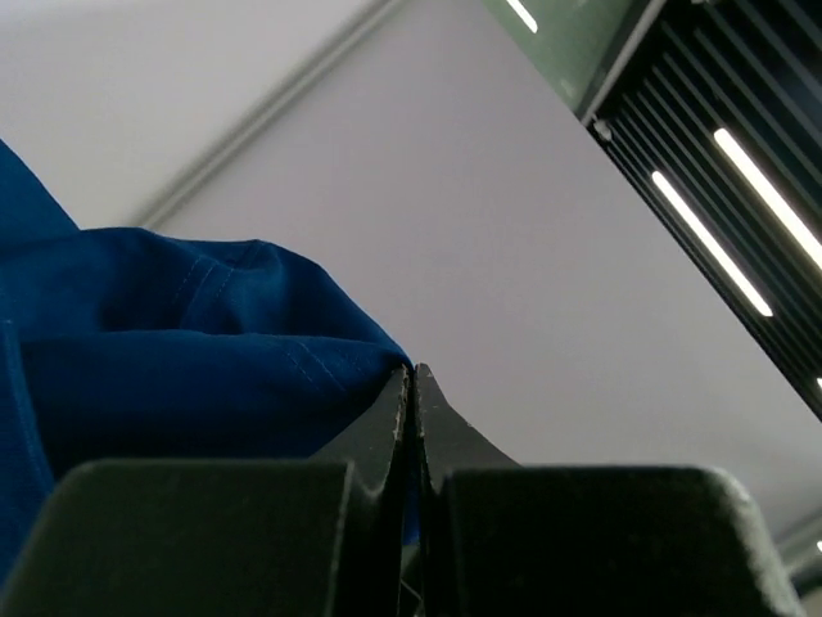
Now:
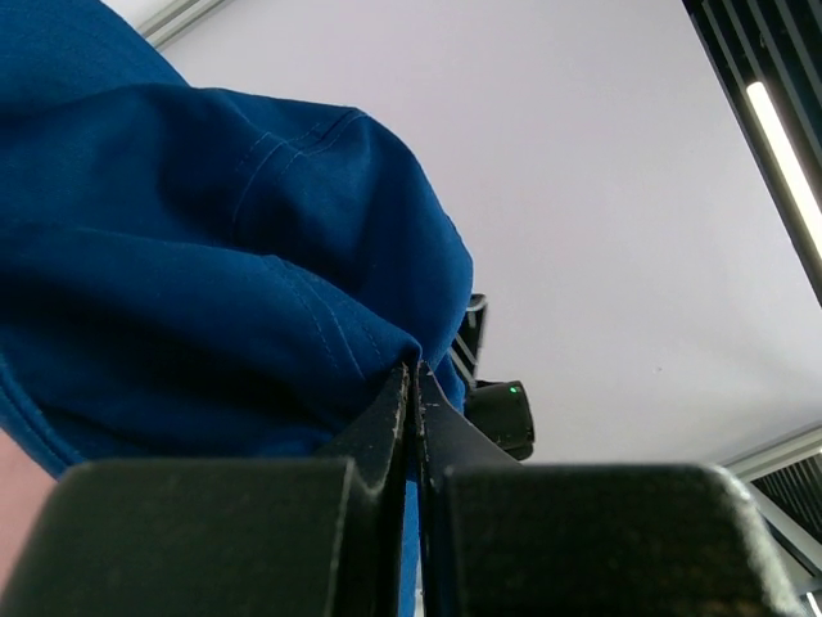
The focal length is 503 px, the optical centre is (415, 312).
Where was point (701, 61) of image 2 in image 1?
[618, 179]
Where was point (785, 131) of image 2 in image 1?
[760, 169]
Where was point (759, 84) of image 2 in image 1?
[723, 130]
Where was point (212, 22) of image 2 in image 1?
[179, 216]
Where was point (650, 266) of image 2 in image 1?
[613, 372]
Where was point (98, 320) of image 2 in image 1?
out of view
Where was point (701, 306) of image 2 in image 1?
[672, 403]
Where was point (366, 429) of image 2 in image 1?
on the gripper
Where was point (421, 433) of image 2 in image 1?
on the gripper
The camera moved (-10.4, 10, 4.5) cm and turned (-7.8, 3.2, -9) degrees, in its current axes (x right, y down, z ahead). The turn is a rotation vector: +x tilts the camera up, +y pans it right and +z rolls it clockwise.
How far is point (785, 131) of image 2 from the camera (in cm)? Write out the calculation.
Same point in image 1: (760, 169)
Lens distortion: small
Corrected for the turn = (760, 169) rotated by (7.8, -3.2, 9) degrees = (756, 154)
Parallax in x = 756 - 785 = -29 px
Pixels from centre = 756 - 415 = 341 px
Depth = (focal length · move right - pixels from centre · move ahead) / parallax = (503 · (-10.4) - 341 · 4.5) / (-29) = (-5231.2 - 1534.5) / (-29) = -6765.7 / (-29) = 233.3 cm
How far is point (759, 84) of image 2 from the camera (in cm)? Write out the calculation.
Same point in image 1: (723, 130)
Lens distortion: small
Corrected for the turn = (723, 130) rotated by (7.8, -3.2, 9) degrees = (731, 107)
Parallax in x = 731 - 759 = -28 px
Pixels from centre = 731 - 415 = 316 px
Depth = (focal length · move right - pixels from centre · move ahead) / parallax = (503 · (-10.4) - 316 · 4.5) / (-28) = (-5231.2 - 1422) / (-28) = -6653.2 / (-28) = 237.6 cm
